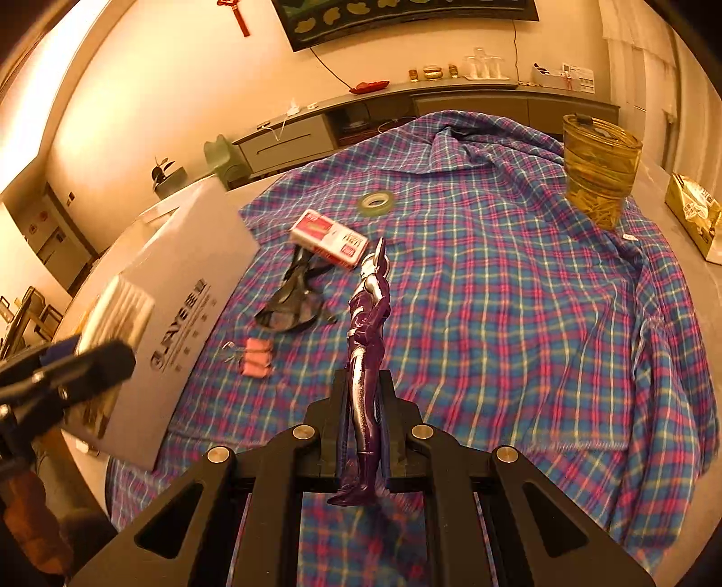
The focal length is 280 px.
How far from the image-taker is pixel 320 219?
267 millimetres

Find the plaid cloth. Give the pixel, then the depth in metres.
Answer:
(519, 316), 0.180 metres

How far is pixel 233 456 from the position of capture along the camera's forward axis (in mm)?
66

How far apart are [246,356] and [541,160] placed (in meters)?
0.421

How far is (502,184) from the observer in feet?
0.951

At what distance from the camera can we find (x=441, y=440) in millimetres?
73

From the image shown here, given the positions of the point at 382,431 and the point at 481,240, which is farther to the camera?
the point at 481,240

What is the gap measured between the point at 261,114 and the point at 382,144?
169.1cm

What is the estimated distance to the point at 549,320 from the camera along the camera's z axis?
16.4 cm

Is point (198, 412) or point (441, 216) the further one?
point (441, 216)

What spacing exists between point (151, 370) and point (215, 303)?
0.107 metres

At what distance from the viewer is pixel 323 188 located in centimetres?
40.2

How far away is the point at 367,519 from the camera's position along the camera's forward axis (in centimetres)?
11.7

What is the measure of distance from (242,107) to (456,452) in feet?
7.191

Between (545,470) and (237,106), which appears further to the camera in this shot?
(237,106)

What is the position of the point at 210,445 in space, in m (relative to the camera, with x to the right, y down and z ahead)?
(-0.125, 0.116, 0.186)

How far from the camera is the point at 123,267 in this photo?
32.1cm

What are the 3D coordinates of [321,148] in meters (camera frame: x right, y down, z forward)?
(-0.229, -0.905, 1.403)
